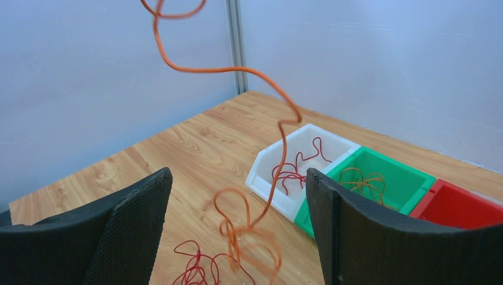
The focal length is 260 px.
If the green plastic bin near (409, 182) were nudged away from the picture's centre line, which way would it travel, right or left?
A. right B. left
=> A
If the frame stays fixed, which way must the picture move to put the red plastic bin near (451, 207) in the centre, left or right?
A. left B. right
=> A
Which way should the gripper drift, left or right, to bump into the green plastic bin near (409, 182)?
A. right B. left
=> A
